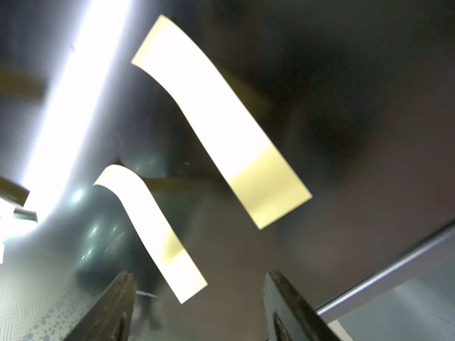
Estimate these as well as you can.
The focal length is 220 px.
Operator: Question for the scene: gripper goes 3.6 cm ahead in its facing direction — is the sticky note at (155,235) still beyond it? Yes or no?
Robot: No.
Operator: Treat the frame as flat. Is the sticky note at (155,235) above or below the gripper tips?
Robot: Above.
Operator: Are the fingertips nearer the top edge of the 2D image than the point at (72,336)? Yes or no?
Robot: Yes.
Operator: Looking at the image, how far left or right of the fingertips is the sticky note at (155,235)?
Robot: 22 mm left.
